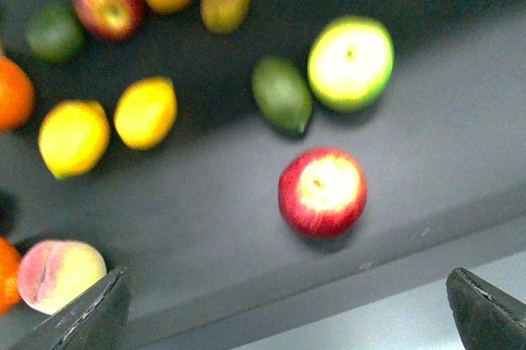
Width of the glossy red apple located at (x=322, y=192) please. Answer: 7.9 cm
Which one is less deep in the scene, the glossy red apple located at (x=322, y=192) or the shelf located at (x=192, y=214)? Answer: The glossy red apple
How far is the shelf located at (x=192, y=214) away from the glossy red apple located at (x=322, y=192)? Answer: 14.9 cm
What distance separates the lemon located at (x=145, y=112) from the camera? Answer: 39.4 cm
